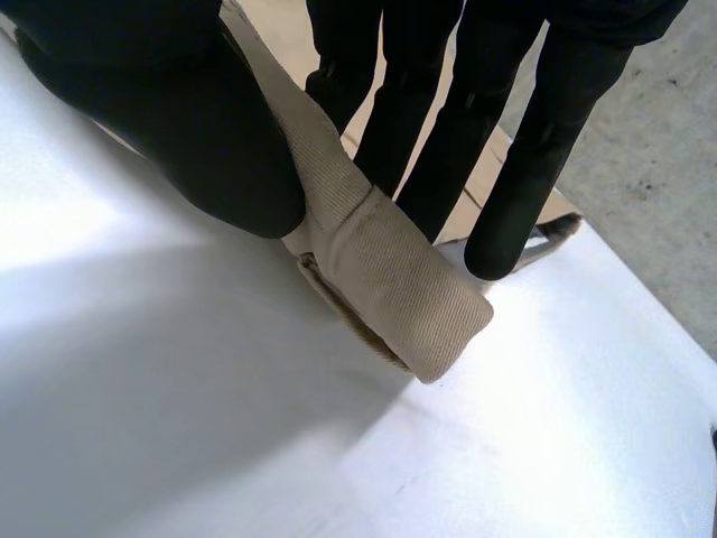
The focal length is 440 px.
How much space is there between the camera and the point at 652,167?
1.712 feet

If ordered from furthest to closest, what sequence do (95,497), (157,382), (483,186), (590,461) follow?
(483,186), (590,461), (157,382), (95,497)

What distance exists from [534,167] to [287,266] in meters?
0.10

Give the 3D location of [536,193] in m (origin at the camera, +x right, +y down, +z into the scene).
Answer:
(0.050, -0.020, 0.121)

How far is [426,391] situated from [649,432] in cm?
19.5

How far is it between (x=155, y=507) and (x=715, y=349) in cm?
62.7

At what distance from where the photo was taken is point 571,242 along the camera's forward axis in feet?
1.49

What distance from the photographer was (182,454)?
0.11m

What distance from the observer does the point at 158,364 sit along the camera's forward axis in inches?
4.85

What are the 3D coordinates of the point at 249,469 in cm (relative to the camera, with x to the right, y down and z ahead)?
(-2.9, 5.6, 12.0)

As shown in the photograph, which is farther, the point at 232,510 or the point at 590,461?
the point at 590,461

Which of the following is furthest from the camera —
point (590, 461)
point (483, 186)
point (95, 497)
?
point (483, 186)

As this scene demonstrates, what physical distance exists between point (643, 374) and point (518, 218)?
0.30 m

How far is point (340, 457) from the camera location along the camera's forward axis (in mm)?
139

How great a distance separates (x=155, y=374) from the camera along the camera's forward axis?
0.12 meters

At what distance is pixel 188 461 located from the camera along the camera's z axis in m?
0.11

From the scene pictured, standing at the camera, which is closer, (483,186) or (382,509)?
(382,509)

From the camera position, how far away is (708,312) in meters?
0.51

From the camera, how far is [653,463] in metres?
0.26

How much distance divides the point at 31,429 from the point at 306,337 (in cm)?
8.5

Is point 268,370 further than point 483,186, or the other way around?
point 483,186

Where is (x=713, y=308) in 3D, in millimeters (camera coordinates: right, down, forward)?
(417, 51, 509)
